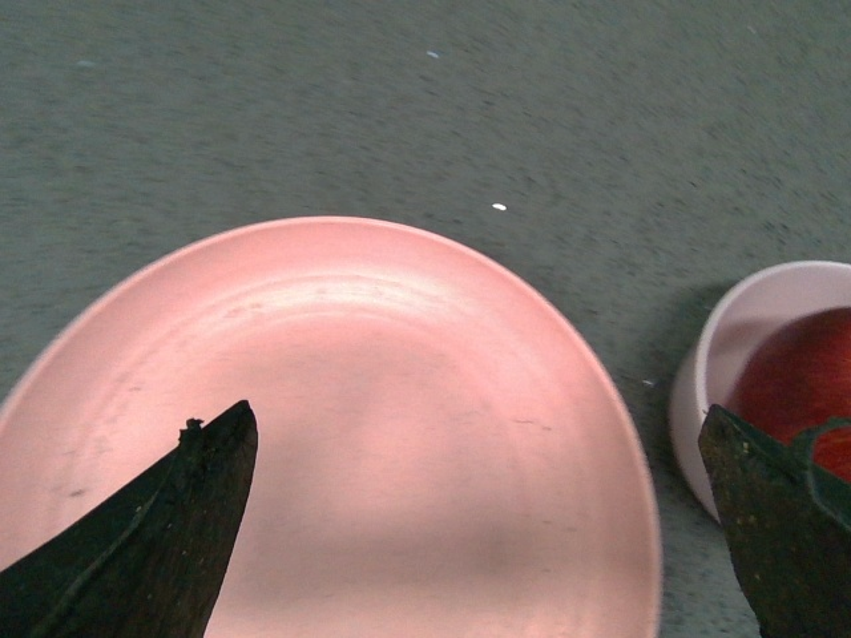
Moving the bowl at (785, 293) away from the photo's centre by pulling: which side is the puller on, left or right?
Right.
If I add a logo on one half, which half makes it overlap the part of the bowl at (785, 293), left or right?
Right.
